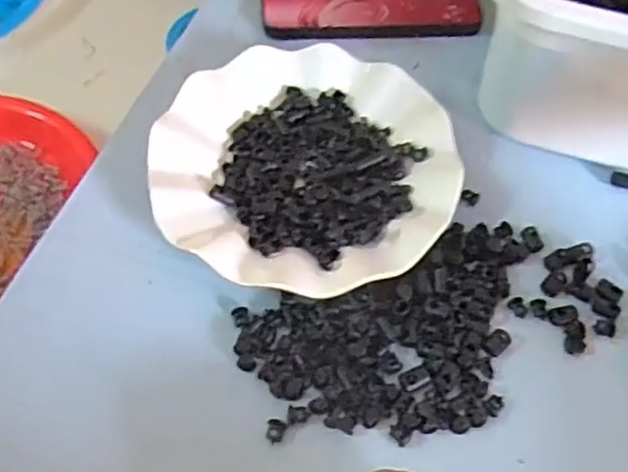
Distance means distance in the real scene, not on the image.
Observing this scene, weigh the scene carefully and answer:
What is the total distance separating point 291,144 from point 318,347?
0.14 meters

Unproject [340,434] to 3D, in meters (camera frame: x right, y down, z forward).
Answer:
(0.013, 0.101, 0.339)

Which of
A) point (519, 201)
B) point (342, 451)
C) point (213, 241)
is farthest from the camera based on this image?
point (519, 201)

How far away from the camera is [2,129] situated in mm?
516

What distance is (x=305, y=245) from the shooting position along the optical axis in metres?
0.38

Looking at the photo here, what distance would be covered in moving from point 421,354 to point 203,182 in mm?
164

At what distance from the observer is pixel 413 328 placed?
14.34 inches

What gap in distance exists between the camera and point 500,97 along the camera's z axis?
42.9 centimetres

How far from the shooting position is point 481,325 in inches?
14.56

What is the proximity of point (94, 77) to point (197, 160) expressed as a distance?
0.686 ft

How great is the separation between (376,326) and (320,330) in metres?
0.03

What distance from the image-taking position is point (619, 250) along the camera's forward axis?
401mm

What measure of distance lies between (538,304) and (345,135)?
15.8 cm

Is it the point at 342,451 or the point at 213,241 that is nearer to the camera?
the point at 342,451

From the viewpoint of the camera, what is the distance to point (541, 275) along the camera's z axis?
39.1 cm

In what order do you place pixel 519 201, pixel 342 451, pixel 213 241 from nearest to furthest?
pixel 342 451
pixel 213 241
pixel 519 201

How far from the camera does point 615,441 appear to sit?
34.3 cm

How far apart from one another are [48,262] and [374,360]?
19.0 cm

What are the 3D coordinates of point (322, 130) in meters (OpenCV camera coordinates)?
(0.005, -0.068, 0.432)

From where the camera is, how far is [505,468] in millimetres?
337

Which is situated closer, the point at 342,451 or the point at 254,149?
the point at 342,451

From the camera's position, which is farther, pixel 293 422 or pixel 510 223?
pixel 510 223

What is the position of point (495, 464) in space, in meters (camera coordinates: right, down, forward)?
(0.092, 0.116, 0.338)
